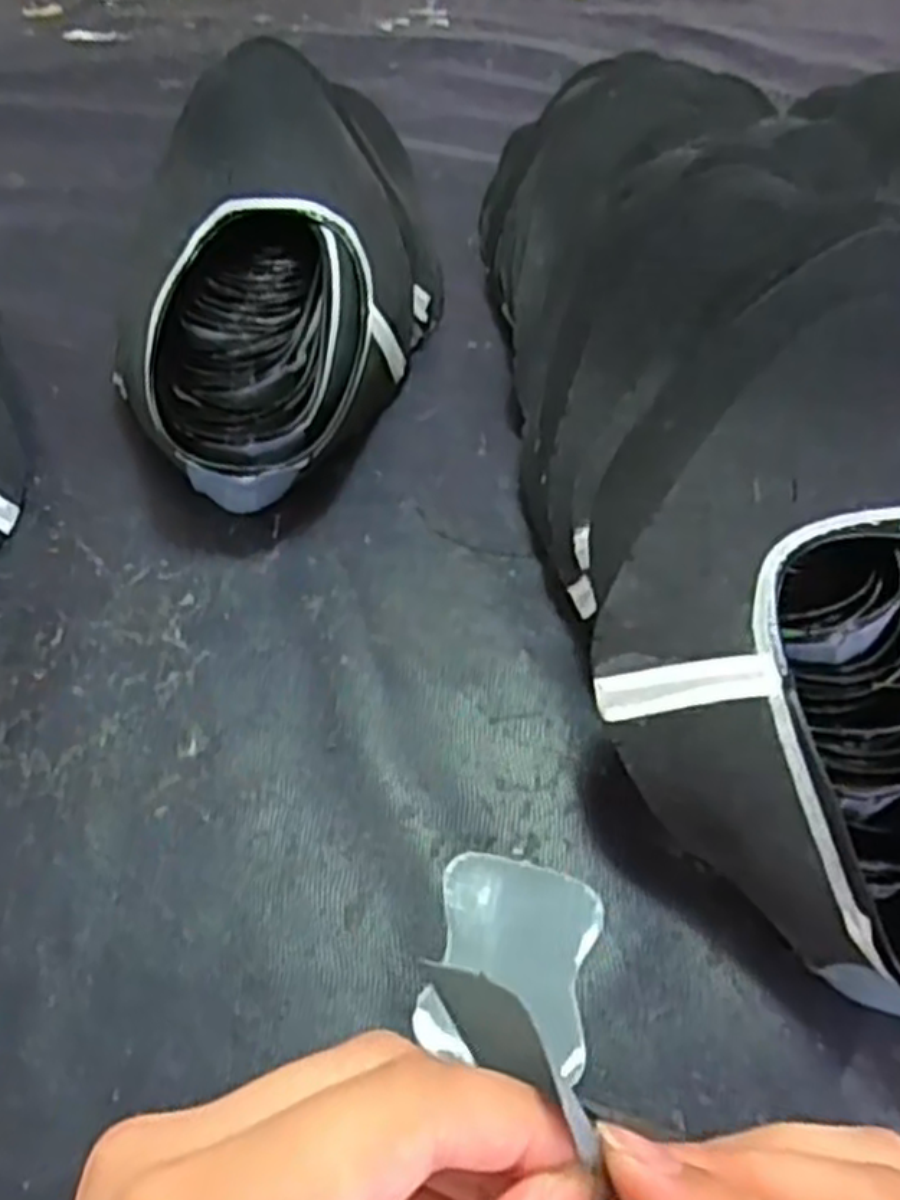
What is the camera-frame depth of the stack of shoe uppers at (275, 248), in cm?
53.0
